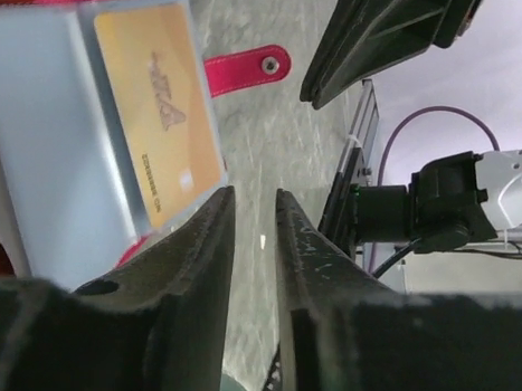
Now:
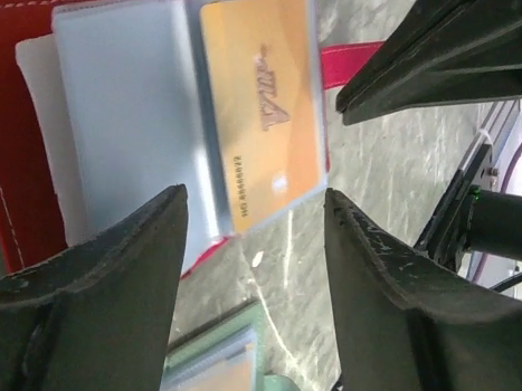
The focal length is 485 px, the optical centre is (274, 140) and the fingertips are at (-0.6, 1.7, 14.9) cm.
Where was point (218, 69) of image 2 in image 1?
[116, 74]
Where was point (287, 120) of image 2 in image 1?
[184, 120]
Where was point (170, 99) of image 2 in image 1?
[76, 102]
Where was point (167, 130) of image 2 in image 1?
[76, 130]
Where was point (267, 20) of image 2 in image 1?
[154, 30]
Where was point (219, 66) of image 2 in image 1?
[117, 71]
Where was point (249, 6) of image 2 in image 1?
[136, 17]
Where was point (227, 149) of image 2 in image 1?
[135, 148]
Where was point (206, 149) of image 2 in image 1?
[113, 149]
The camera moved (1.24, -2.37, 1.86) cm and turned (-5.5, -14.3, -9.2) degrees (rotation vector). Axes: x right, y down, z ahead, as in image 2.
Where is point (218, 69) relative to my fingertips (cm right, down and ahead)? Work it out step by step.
In image 1: (116, 74)
Lens distortion: small
Corrected for the turn = (116, 74) rotated by (5.5, 14.3, 9.2) degrees = (256, 15)
Parallax in y = 15 - 69 = -54 px
Pixels from centre = 15 - 140 = -125 px
Depth = (focal length * move down - pixels from centre * move ahead) / parallax = (485 * (-2.37) - (-125) * 1.86) / (-54) = (-1149.45 - (-232.5)) / (-54) = -916.95 / (-54) = 17.0 cm
Right of the camera = (x - centre x) * depth / focal length = (218 - 274) * 17.0 / 485 = -2.0 cm
Down from the camera = (y - centre y) * depth / focal length = (69 - 140) * 17.0 / 485 = -2.5 cm
From the fingertips = (right, down, depth) - fingertips = (-2.0, -2.5, 17.0) - (-0.6, 1.7, 14.9) = (-1.4, -4.2, 2.1) cm
Between the fingers? no
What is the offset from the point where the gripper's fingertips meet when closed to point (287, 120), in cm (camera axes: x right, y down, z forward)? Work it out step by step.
In image 1: (184, 120)
Lens distortion: small
Corrected for the turn = (184, 120) rotated by (5.5, 14.3, 9.2) degrees = (313, 69)
Parallax in y = 69 - 120 = -51 px
Pixels from centre = 69 - 140 = -71 px
Depth = (focal length * move down - pixels from centre * move ahead) / parallax = (485 * (-2.37) - (-71) * 1.86) / (-51) = (-1149.45 - (-132.06)) / (-51) = -1017.39 / (-51) = 19.9 cm
Right of the camera = (x - centre x) * depth / focal length = (287 - 274) * 19.9 / 485 = 0.5 cm
Down from the camera = (y - centre y) * depth / focal length = (120 - 140) * 19.9 / 485 = -0.8 cm
From the fingertips = (right, down, depth) - fingertips = (0.5, -0.8, 19.9) - (-0.6, 1.7, 14.9) = (1.1, -2.5, 5.0) cm
Between the fingers? no
